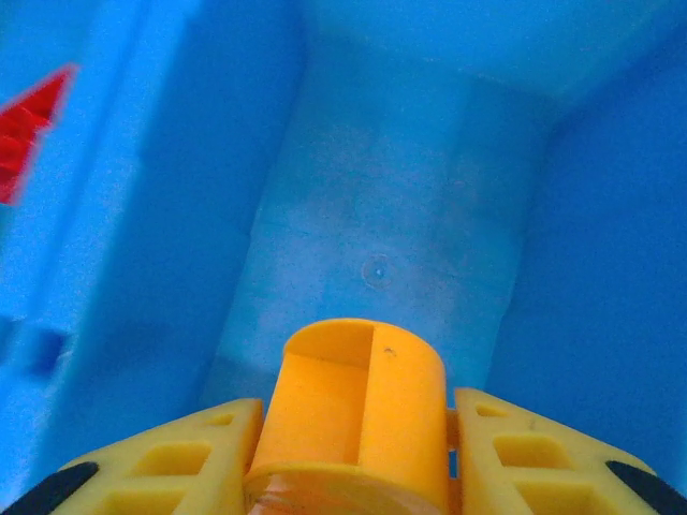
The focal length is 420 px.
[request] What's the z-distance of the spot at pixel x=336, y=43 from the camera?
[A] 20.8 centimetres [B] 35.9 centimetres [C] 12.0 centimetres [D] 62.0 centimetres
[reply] [A]
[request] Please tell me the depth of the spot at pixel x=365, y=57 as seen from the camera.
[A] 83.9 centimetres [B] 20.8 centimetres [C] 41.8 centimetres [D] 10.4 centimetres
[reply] [B]
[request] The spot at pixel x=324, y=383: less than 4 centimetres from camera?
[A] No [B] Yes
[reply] [A]
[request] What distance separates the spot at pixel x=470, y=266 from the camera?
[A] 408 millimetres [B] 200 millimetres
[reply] [B]
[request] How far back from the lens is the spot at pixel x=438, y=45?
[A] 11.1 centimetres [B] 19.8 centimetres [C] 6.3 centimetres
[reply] [B]
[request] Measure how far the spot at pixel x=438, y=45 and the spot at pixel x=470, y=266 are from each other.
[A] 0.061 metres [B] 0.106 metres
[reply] [B]
